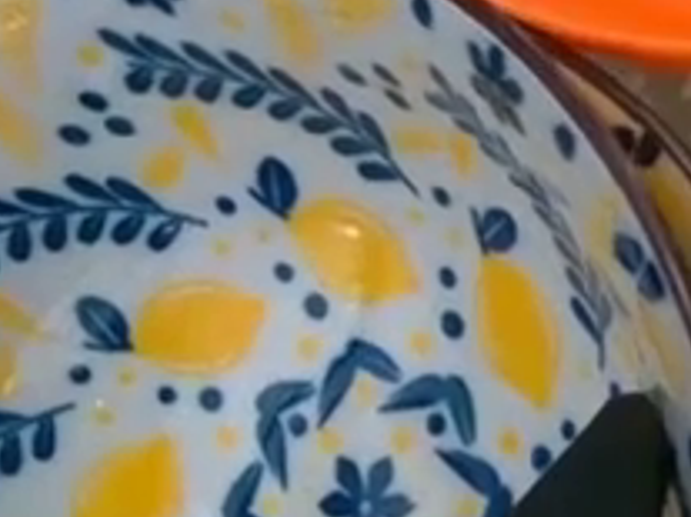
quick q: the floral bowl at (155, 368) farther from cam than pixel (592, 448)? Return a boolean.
True
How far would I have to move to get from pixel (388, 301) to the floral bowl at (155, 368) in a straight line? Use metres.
The distance is about 0.036 meters.
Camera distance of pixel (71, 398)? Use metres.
Somewhere near 0.158 meters.
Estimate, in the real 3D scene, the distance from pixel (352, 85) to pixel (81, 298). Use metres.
That's roughly 0.055 meters.
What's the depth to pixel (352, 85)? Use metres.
About 0.125 meters from the camera.
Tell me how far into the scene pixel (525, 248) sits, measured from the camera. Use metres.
About 0.121 meters from the camera.
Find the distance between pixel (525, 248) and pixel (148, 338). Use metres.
Looks like 0.059 meters.
